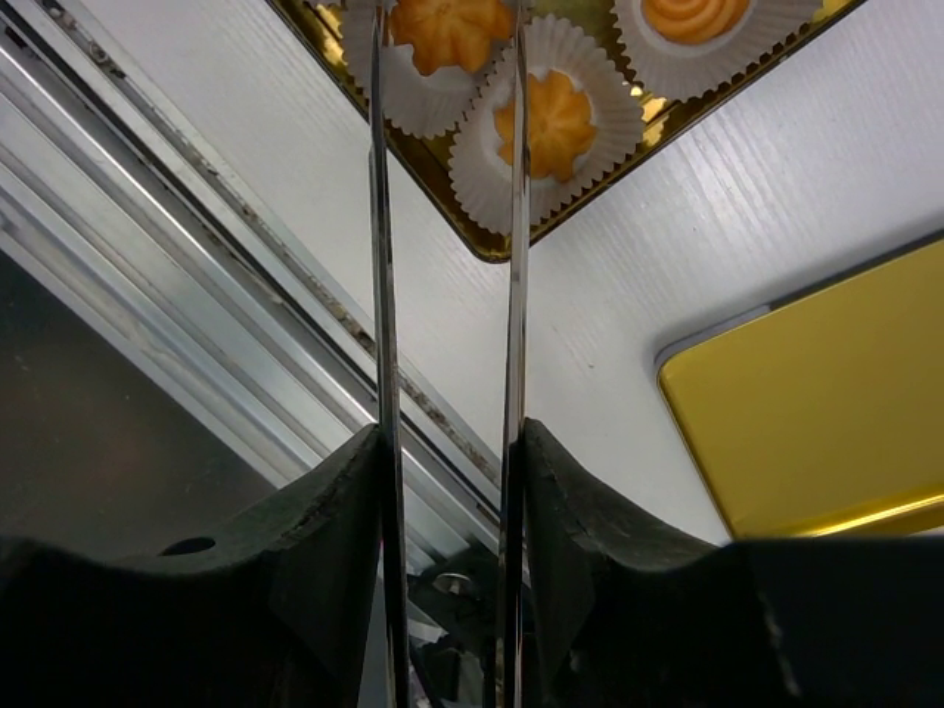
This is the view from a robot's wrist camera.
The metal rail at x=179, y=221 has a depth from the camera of twenty-nine centimetres.
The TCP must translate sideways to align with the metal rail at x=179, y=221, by fourteen centimetres left.
